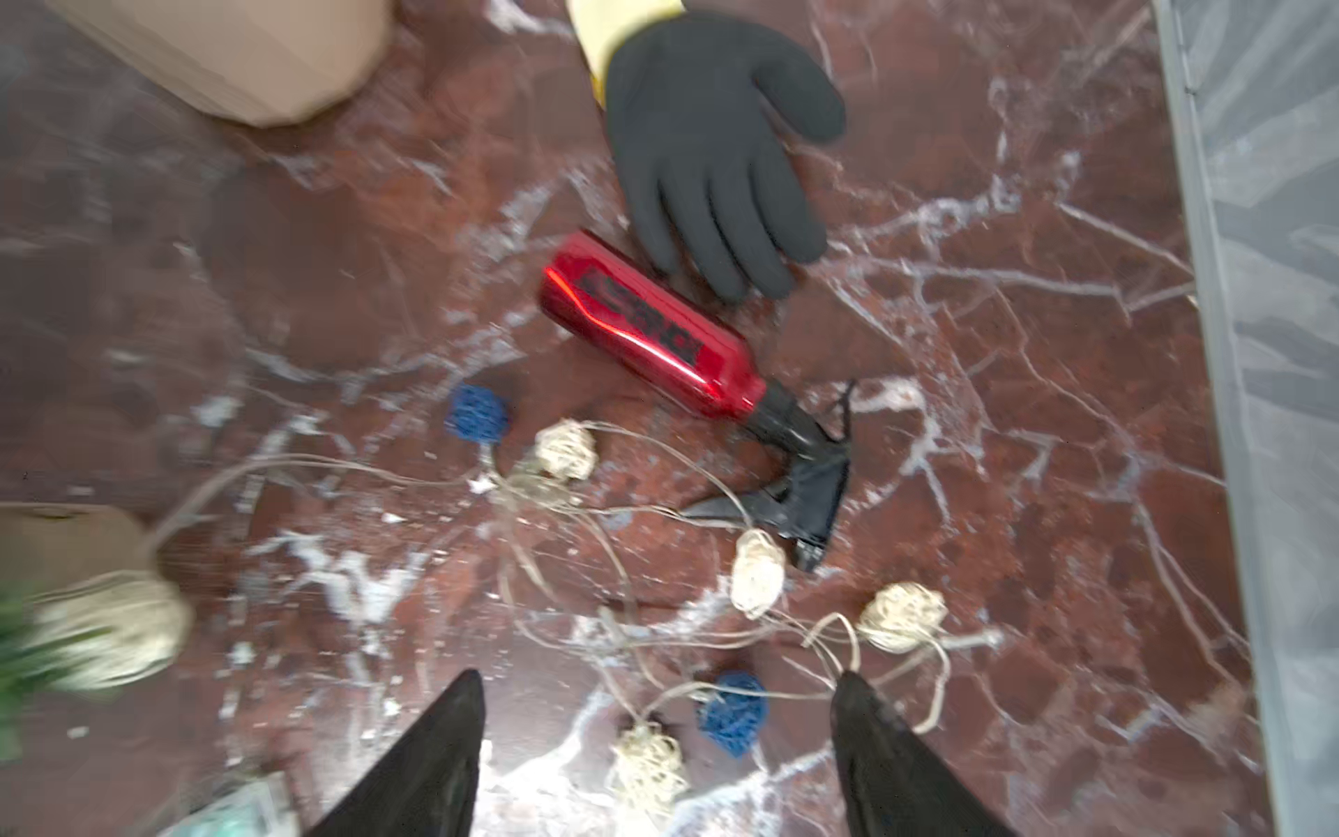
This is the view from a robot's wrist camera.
Q: To pass between the black glove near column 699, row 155 and the blue ball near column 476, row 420 without going around either, which side of the black glove should the fingers skim past, left or right?
A: Left
Q: Suppose the blue ball gets packed so it sits right over the black glove. In the photo, does the blue ball move right or left?
A: Right
Q: Sorting the black glove and the blue ball by pixel row counted from the top, largest first, which ends up first in the list: the black glove or the blue ball?
A: The blue ball
